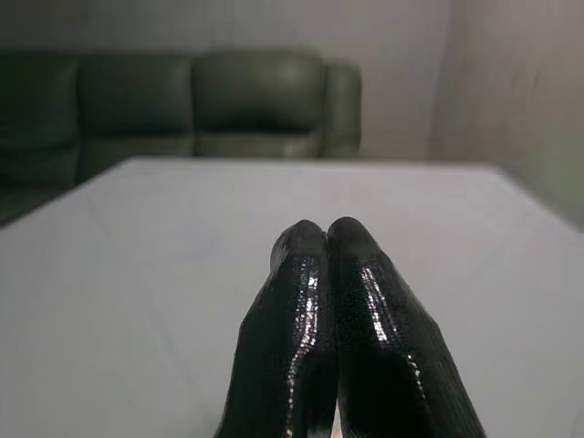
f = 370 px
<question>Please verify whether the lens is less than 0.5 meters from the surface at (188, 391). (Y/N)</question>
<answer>Y</answer>
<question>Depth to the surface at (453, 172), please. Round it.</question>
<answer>Its depth is about 0.85 meters.</answer>
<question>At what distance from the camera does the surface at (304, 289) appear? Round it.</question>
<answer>The depth is 0.07 meters.</answer>
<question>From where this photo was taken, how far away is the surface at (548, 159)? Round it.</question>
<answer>The surface at (548, 159) sits about 0.90 meters away.</answer>
